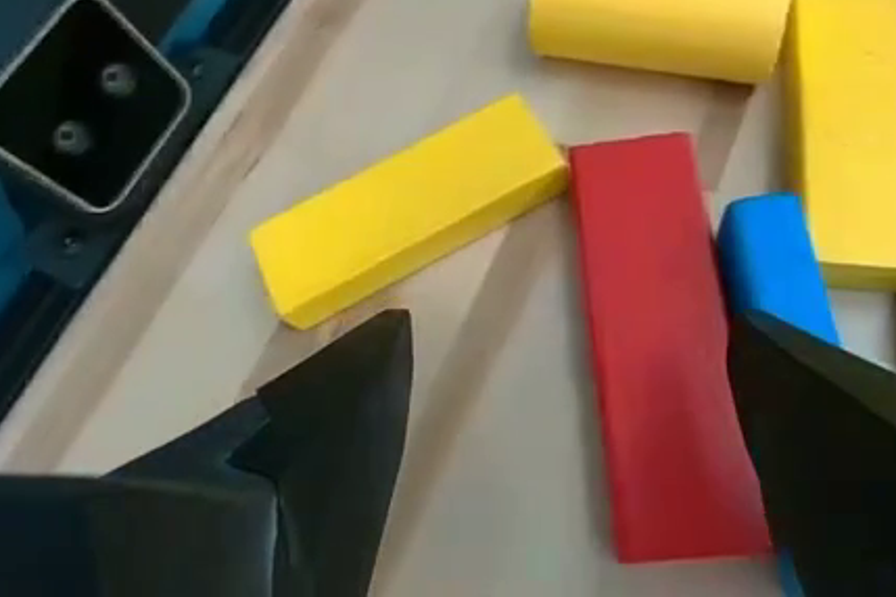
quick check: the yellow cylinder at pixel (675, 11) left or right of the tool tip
right

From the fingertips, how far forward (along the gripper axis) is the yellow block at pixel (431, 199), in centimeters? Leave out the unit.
5.6

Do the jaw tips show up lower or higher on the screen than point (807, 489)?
higher

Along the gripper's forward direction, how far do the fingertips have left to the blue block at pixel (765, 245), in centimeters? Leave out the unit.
2.9

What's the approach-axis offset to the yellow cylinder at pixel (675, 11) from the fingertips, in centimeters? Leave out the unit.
6.9

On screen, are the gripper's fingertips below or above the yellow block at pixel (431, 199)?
below

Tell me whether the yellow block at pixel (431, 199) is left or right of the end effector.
left

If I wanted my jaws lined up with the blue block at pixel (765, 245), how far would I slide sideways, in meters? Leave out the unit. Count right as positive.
0.042

